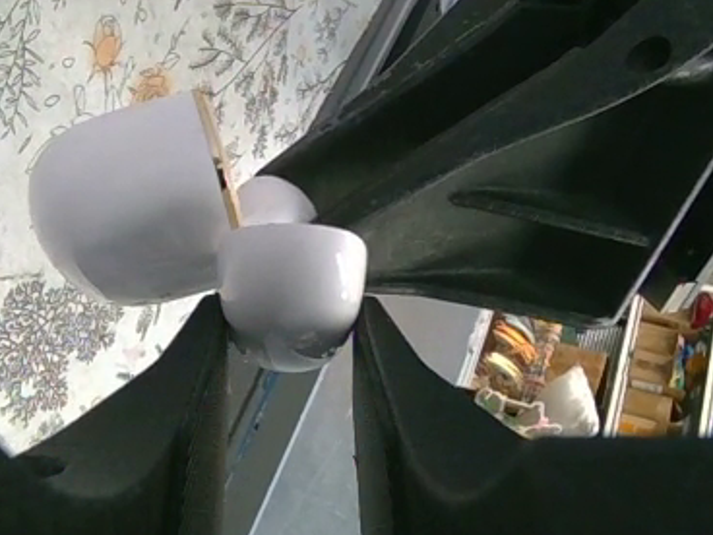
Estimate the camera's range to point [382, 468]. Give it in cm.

Approx. 9.5 cm

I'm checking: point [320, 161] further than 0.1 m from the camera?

Yep

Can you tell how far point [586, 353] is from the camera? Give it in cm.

Approx. 410.8 cm

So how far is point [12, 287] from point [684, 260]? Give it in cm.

Approx. 21.3 cm

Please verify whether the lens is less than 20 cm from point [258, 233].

Yep

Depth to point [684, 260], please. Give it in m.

Approx. 0.196 m

